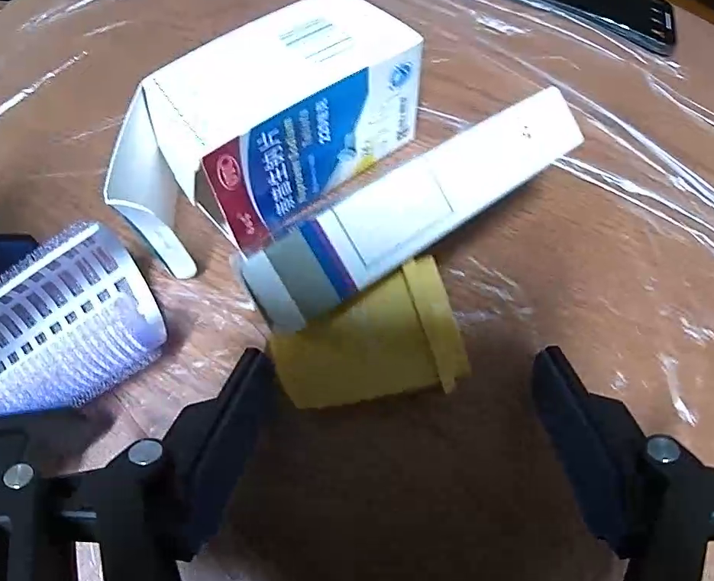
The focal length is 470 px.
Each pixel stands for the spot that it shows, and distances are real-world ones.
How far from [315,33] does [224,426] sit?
113 millimetres

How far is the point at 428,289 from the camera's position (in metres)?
0.101

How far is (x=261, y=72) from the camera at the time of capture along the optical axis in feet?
0.397

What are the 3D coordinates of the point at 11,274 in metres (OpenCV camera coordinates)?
(-0.097, -0.001, 0.105)

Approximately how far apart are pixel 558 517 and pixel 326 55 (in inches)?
5.69

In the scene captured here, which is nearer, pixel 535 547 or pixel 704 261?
pixel 535 547

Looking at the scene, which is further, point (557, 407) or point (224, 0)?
point (224, 0)

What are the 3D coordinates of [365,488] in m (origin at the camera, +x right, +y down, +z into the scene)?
(0.001, 0.052, 0.115)

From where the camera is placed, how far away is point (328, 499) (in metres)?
0.115

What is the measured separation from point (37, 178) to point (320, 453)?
0.550 ft

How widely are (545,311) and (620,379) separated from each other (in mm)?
32

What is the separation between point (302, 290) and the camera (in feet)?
0.309

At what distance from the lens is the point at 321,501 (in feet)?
0.375

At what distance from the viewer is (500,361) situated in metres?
0.128

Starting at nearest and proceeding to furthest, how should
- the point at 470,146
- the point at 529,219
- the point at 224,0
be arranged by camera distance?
1. the point at 470,146
2. the point at 529,219
3. the point at 224,0

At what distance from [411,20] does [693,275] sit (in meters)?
0.172

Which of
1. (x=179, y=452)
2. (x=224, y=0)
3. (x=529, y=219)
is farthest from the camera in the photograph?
(x=224, y=0)

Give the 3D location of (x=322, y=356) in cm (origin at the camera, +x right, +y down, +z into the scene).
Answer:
(-0.8, 1.5, 10.7)

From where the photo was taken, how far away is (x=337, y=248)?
0.311 ft

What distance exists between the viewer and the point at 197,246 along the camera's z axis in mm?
150

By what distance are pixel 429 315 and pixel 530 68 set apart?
0.481 feet

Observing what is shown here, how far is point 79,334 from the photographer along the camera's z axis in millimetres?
103

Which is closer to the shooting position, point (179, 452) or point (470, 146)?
point (179, 452)
